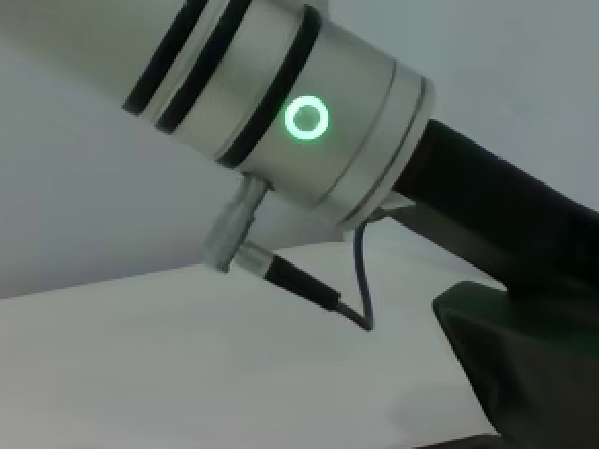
Between the spot at 191,70 and the spot at 558,52, how far is it?
a) 36.1 centimetres
b) 79.0 centimetres
a

what's the real distance the spot at 267,130 to the spot at 593,15
a) 19.7 centimetres
b) 33.4 centimetres
b

How much distance separates the camera from the spot at 558,52?
a) 113.3 centimetres
b) 66.4 centimetres
b

Distance to the spot at 593,15 exceeds distance to the spot at 267,130 by how much?
a) 40.9 centimetres
b) 19.4 centimetres
c) 28.2 centimetres
d) 59.4 centimetres
c

Depth estimate for the spot at 325,199, please.
a) 36.9 centimetres
b) 25.7 centimetres
a

Which is farther out, the spot at 83,210 or the spot at 191,70?
a) the spot at 83,210
b) the spot at 191,70
a

need distance the spot at 378,105 to the spot at 83,210
a) 72.4 centimetres
b) 29.0 centimetres
c) 45.8 centimetres
d) 18.4 centimetres
c

Please tell me the depth of the spot at 378,105 as seen from the camera.
a) 36.0 centimetres
b) 55.1 centimetres
a

